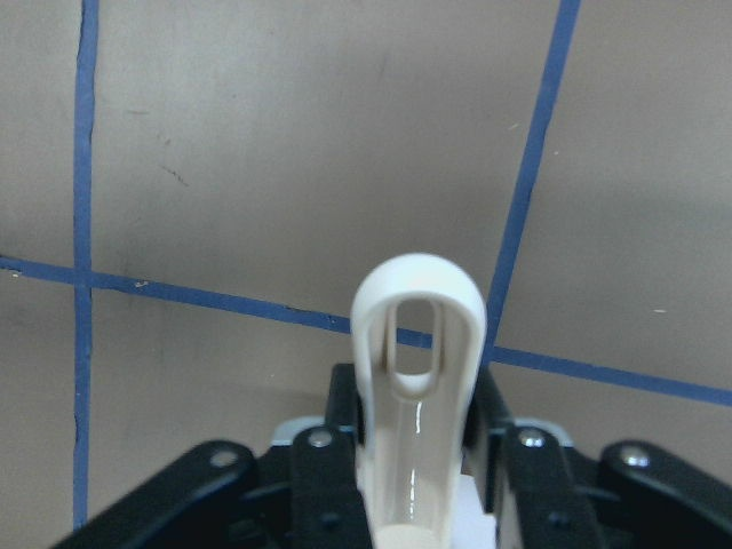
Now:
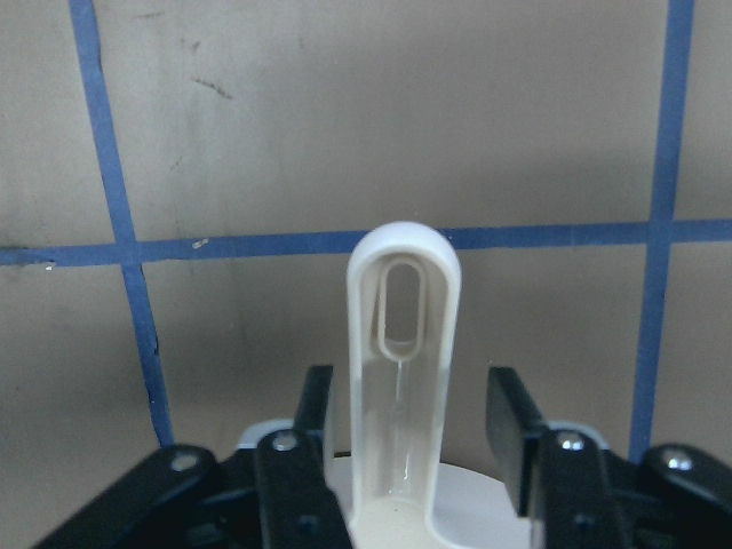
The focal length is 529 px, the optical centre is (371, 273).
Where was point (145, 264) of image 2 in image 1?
[94, 289]
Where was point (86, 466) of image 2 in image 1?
[13, 431]
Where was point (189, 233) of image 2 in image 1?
[134, 274]
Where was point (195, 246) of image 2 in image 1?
[136, 285]
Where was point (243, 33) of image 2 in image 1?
[205, 142]
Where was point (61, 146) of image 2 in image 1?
[46, 188]
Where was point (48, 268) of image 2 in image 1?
[15, 275]
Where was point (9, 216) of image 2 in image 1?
out of view
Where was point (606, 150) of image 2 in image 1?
hidden
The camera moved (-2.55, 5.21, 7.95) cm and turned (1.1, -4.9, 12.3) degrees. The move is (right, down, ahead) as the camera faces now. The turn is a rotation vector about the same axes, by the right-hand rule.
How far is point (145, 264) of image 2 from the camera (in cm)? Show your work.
Match in image 1: (94, 289)
Lens distortion: small
Without the rotation = (94, 289) rotated by (-1.1, 4.9, -12.3) degrees = (159, 350)
Parallax in y = 350 - 264 = 86 px
Pixels from centre = 350 - 273 = 77 px
Depth = (focal length * move down - pixels from centre * move ahead) / parallax = (529 * 5.21 - 77 * 7.95) / 86 = (2756.09 - 612.15) / 86 = 2143.94 / 86 = 24.9 cm
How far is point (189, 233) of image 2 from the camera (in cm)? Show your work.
Match in image 1: (134, 274)
Lens distortion: small
Without the rotation = (134, 274) rotated by (-1.1, 4.9, -12.3) degrees = (192, 328)
Parallax in y = 328 - 233 = 95 px
Pixels from centre = 328 - 273 = 55 px
Depth = (focal length * move down - pixels from centre * move ahead) / parallax = (529 * 5.21 - 55 * 7.95) / 95 = (2756.09 - 437.25) / 95 = 2318.84 / 95 = 24.4 cm
